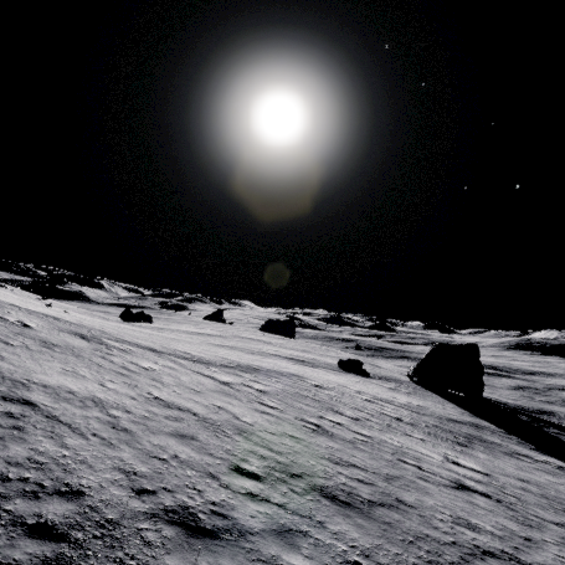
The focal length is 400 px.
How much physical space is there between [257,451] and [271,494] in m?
2.28

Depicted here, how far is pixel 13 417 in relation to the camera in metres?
8.63

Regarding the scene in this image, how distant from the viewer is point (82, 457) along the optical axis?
7.85 metres

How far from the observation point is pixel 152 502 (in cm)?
703

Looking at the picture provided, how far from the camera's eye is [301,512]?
8247 mm

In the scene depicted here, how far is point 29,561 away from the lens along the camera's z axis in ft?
16.3

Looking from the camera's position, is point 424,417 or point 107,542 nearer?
point 107,542

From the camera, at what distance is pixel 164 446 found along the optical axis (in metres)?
9.44

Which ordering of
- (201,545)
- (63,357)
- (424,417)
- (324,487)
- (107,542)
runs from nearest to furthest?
(107,542) → (201,545) → (324,487) → (63,357) → (424,417)

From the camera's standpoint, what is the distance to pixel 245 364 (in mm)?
26826

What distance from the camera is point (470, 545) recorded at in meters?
9.00

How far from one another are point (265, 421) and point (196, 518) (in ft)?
23.1

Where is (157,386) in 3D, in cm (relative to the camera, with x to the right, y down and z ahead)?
(-463, 397, 1424)

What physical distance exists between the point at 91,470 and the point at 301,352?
48.6 meters

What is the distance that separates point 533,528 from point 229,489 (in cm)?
948

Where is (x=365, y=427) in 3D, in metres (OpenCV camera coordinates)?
(3.72, 6.68, 17.34)

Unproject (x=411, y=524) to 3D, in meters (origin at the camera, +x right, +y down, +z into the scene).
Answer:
(3.14, 5.98, 9.19)

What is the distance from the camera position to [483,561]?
8.44 meters

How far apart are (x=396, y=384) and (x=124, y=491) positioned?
37013 mm

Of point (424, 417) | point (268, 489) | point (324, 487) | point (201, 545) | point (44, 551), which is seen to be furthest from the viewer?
point (424, 417)

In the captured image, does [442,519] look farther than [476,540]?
Yes

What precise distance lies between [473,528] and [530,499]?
5817 millimetres

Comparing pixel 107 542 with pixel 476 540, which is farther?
pixel 476 540
